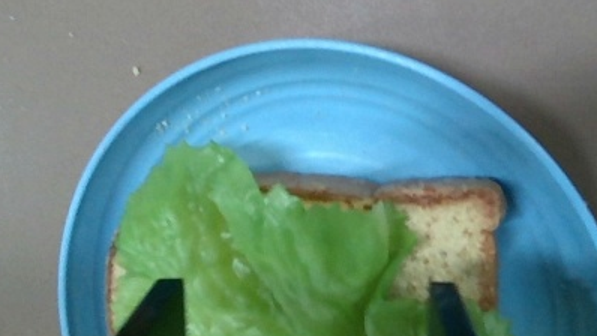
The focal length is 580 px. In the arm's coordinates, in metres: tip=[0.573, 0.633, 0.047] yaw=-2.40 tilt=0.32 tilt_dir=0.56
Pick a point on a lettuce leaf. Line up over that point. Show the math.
Lettuce leaf: at (278, 327)
Going straight down, the gripper lands at: (321, 296)
Gap right in the image ≈ -0.014 m
Gap up in the image ≈ -0.011 m
Image right, in the arm's axes = (cos(yaw), sin(yaw)) = (cos(-2.40), sin(-2.40)) = (-0.737, -0.675)
Image up, in the arm's axes = (-sin(yaw), cos(yaw)) = (0.675, -0.737)
Move = gap right · image right + gap up · image up = -0.014 · (-0.737, -0.675) + (-0.011) · (0.675, -0.737) = (0.003, 0.018) m
Goal = tip + move = (0.573, 0.633) + (0.003, 0.018) = (0.576, 0.651) m
Length of the move = √(0.003² + 0.018²) = 0.018 m
Lined up already (within 0.02 m)? 0.018 < 0.02, so yes
